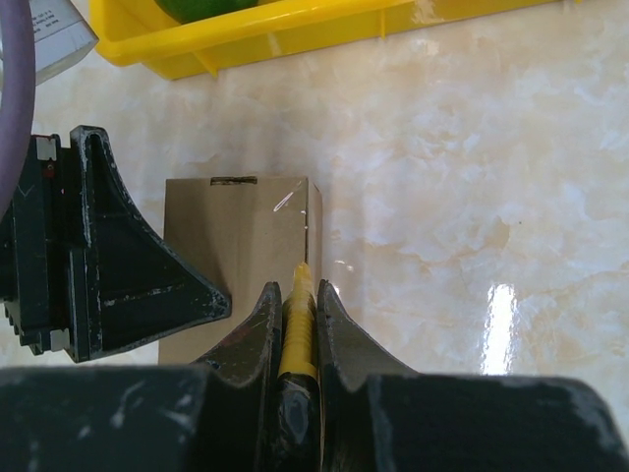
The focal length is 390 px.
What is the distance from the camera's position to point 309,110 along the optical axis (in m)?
0.282

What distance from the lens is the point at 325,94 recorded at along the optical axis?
0.922 feet

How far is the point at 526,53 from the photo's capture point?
259mm

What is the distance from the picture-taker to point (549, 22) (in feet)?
0.846

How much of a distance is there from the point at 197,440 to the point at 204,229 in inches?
8.10

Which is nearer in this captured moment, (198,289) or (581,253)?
(198,289)

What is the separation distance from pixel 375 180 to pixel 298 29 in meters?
0.112

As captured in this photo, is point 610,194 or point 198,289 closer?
point 198,289

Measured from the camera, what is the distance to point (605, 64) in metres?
0.250

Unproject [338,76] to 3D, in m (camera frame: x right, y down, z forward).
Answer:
(0.018, -0.119, 0.280)

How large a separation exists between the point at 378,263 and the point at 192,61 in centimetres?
19.6

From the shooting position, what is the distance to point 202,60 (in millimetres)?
261

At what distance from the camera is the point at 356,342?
94 millimetres

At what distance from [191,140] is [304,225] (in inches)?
5.28

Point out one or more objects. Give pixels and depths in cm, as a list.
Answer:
- box (236, 241): 23.0 cm
- yellow utility knife (298, 329): 11.7 cm

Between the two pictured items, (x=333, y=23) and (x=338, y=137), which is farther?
(x=338, y=137)

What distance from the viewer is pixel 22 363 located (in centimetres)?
30.9

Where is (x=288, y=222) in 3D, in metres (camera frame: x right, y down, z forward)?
(-0.015, -0.010, 0.225)
